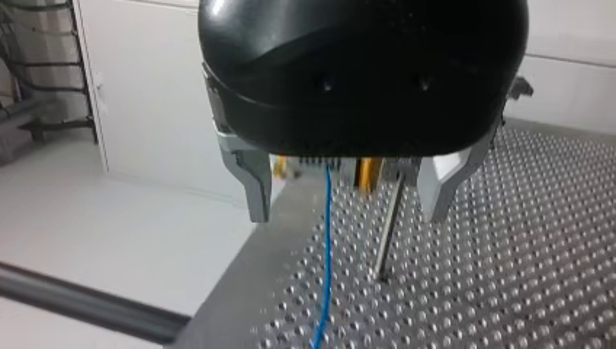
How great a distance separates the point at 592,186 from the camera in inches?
23.53

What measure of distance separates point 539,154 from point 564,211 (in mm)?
165

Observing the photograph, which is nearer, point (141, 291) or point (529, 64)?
point (529, 64)

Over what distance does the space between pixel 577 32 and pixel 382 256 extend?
102.1cm

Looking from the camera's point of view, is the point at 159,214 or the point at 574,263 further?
the point at 159,214

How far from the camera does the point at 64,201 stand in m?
1.582

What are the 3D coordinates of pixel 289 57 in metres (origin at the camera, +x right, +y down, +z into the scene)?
(-0.004, -0.022, 0.076)

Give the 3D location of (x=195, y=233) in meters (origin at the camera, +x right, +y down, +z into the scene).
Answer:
(-0.393, 0.166, 1.493)

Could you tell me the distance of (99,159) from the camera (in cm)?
185.9

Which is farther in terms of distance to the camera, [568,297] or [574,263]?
[574,263]

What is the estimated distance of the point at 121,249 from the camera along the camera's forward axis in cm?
139.0

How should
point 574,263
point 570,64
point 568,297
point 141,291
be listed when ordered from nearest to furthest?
point 568,297, point 574,263, point 570,64, point 141,291

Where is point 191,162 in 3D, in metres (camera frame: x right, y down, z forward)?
(-0.446, -0.081, 1.630)

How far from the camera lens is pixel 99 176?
1742 millimetres

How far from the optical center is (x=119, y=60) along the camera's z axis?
1492 mm

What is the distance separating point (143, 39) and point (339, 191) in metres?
1.170

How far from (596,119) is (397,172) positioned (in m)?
1.060

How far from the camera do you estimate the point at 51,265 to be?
4.283 feet

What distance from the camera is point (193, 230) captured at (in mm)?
1507

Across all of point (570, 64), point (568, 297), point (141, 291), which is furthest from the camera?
point (141, 291)

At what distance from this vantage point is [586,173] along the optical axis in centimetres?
63.2

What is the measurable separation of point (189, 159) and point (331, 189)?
119.6 cm

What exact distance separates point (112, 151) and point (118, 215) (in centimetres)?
30.4
